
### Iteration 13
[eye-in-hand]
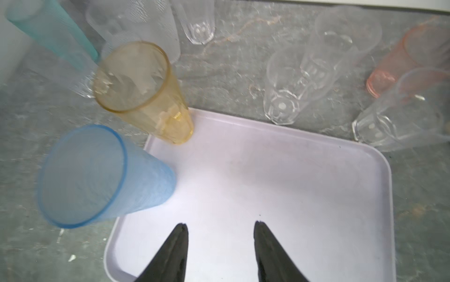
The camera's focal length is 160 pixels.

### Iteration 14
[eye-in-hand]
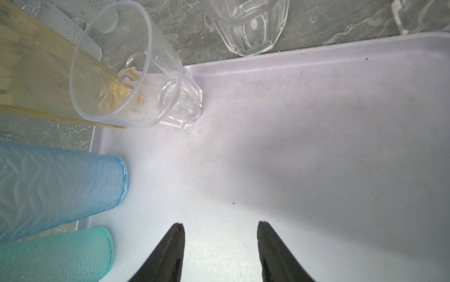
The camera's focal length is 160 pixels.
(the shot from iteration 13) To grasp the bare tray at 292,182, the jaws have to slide right.
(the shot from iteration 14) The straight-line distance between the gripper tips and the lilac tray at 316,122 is 11.7 centimetres.
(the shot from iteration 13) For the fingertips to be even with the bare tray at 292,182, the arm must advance 12.9 centimetres.
